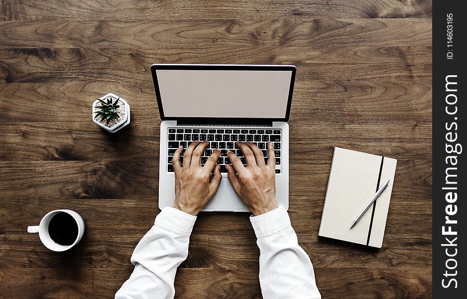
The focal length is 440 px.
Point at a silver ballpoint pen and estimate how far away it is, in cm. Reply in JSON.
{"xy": [371, 202], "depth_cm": 106.3}
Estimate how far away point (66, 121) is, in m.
1.107
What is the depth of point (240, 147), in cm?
105.7
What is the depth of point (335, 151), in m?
1.084
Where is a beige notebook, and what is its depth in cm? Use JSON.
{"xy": [355, 197], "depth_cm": 106.9}
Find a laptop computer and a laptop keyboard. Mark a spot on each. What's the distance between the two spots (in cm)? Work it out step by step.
Laptop computer: pixel (223, 120), depth: about 105.6 cm
Laptop keyboard: pixel (223, 142), depth: about 107.0 cm
Difference in the image plane: about 5.4 cm
Depth difference = 107.0 - 105.6 = 1.4 cm
Total distance = sqrt(difference in the image plane^2 + depth difference^2) = sqrt(5.4^2 + 1.4^2) = 5.6 cm
